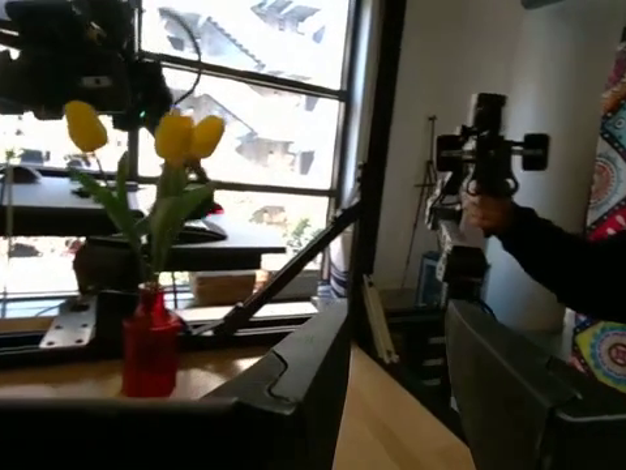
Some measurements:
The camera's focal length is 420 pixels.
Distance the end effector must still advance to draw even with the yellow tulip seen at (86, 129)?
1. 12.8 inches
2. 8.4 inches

1

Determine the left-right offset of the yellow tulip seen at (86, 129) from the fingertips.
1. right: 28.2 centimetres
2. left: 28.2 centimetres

2

